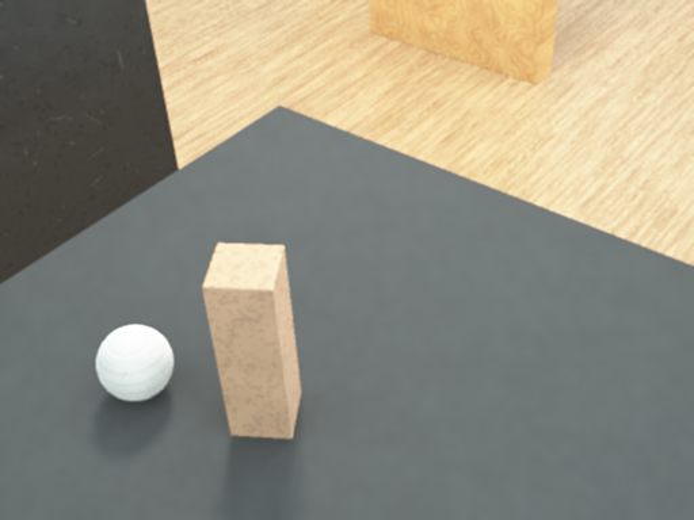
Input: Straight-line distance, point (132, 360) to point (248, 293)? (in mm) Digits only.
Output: 139
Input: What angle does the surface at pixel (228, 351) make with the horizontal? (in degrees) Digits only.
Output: 90
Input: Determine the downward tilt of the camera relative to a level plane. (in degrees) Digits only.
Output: 40
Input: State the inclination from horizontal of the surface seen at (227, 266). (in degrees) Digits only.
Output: 0
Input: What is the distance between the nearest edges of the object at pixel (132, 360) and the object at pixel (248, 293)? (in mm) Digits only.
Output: 51
